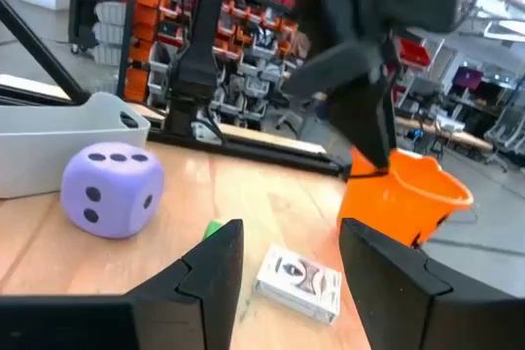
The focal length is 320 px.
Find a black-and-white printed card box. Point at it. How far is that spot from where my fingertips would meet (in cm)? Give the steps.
Where the fingertips would meet: at (290, 230), depth ≈ 10.9 cm
Black-and-white printed card box: at (296, 281), depth ≈ 33.8 cm
Ahead = object depth − fingertip depth = 33.8 − 10.9 = 22.9 cm
Right of the fingertips ≈ 2.8 cm
Down from the fingertips ≈ 9.4 cm
Distance = √(ahead² + right² + down²) = √(22.9² + 2.8² + 9.4²) = 24.9 cm
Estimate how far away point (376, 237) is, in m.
0.09
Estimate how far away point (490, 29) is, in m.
4.58
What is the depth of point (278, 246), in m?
0.38
